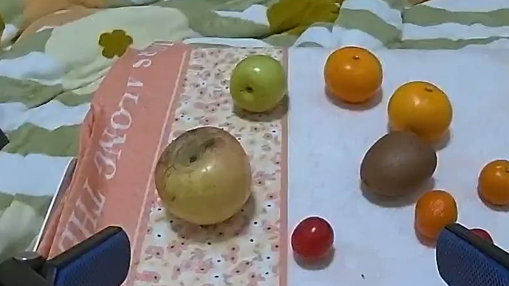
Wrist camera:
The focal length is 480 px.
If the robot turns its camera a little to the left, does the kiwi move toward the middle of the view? no
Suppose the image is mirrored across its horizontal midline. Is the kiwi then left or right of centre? right
